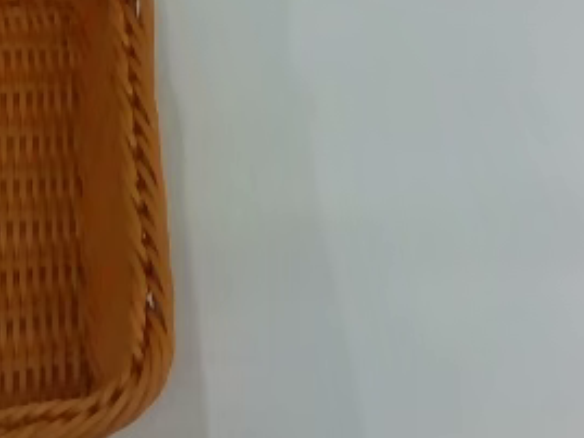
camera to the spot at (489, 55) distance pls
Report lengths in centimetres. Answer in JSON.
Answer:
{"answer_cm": 59.7}
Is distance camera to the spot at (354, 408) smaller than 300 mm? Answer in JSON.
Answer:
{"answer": false}
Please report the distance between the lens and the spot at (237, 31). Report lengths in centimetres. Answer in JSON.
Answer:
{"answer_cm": 60.2}
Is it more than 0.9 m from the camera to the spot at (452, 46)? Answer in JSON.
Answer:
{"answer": false}
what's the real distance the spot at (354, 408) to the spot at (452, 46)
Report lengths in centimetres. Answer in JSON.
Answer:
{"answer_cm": 18.4}
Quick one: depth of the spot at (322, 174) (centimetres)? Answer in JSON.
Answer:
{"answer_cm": 56.0}
